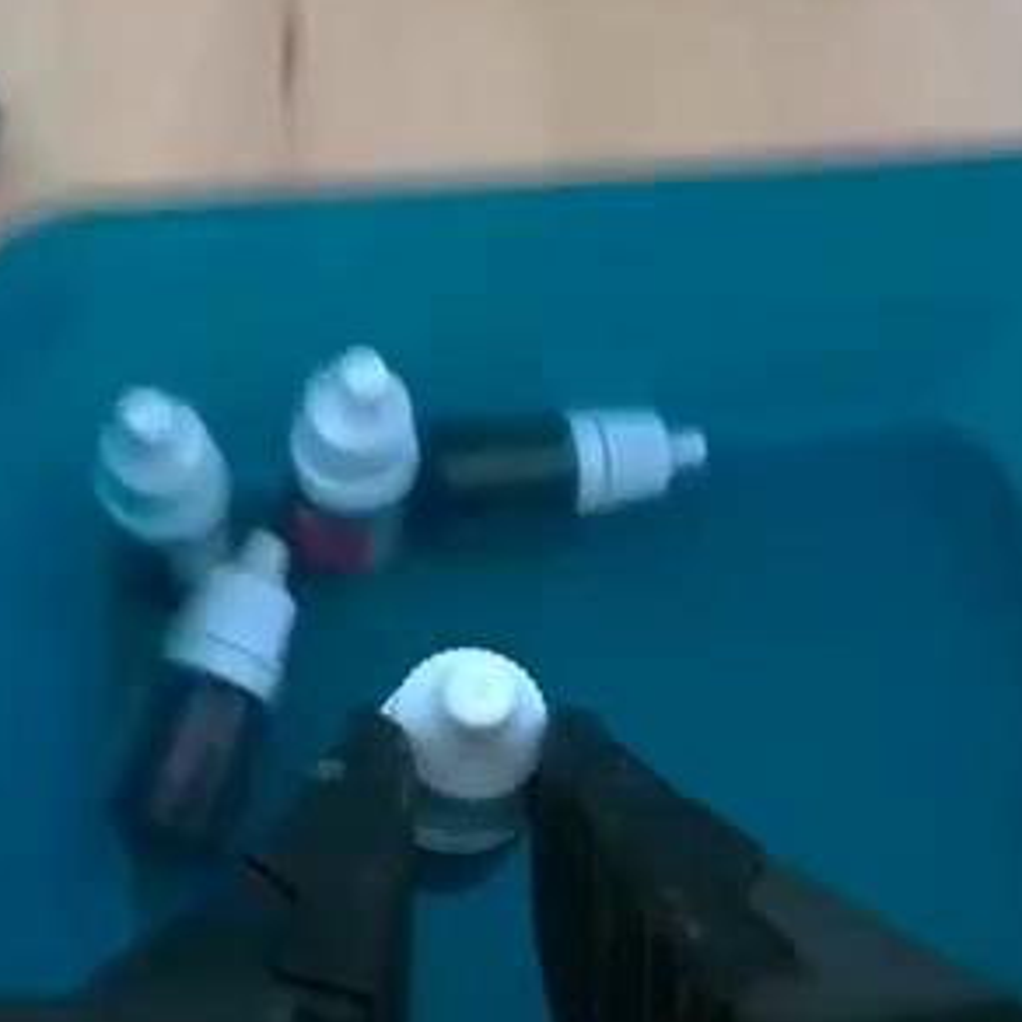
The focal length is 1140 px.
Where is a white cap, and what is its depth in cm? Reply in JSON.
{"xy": [463, 705], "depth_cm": 9.9}
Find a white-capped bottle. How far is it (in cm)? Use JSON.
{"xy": [159, 467], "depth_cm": 14.7}
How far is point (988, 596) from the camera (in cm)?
19.9
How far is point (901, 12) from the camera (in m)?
0.24
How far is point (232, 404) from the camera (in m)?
0.16
